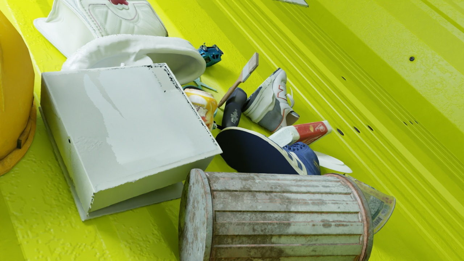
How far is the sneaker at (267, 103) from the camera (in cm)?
81.9
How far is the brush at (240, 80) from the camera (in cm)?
66.8
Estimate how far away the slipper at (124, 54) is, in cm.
52.4
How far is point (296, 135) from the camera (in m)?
0.736
